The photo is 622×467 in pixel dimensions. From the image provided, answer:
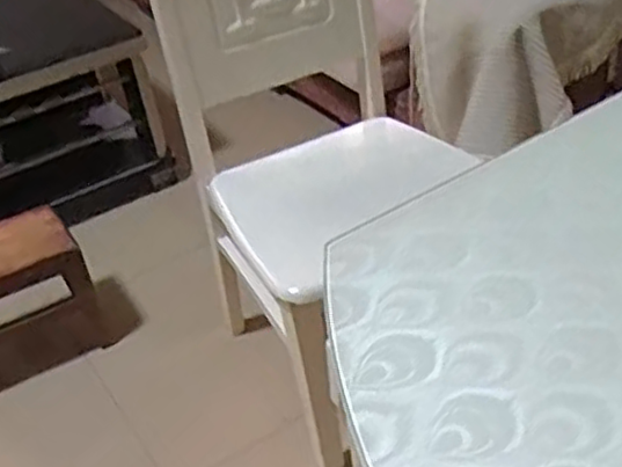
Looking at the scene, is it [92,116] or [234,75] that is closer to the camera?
[234,75]

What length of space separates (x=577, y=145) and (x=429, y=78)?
44.85 inches

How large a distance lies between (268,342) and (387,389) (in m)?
1.123

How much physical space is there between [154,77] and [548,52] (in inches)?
39.34

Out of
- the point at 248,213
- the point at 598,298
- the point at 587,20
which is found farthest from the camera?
the point at 587,20

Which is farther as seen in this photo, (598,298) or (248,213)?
(248,213)

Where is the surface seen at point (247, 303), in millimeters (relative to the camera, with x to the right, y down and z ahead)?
(-135, 148, 1647)

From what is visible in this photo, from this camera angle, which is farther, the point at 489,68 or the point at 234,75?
the point at 489,68

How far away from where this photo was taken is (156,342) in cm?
166.7

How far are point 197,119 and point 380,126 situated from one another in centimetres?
34.6

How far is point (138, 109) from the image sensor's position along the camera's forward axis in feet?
6.868

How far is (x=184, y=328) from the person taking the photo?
1675 mm

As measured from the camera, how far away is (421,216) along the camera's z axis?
0.632m

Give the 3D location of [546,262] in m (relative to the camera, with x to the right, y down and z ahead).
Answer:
(0.173, 0.021, 0.570)

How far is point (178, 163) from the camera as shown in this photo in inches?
83.77

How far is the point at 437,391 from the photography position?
48.2cm

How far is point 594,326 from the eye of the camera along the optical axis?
51.4 cm

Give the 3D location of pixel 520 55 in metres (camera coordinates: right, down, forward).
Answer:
(0.429, -0.365, 1.588)

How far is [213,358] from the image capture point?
159.8 centimetres

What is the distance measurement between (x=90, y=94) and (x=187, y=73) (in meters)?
0.810

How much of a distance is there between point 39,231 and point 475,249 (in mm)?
1168

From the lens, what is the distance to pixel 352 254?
0.597 meters

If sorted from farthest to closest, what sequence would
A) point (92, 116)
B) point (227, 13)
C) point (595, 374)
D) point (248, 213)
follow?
point (92, 116)
point (248, 213)
point (227, 13)
point (595, 374)
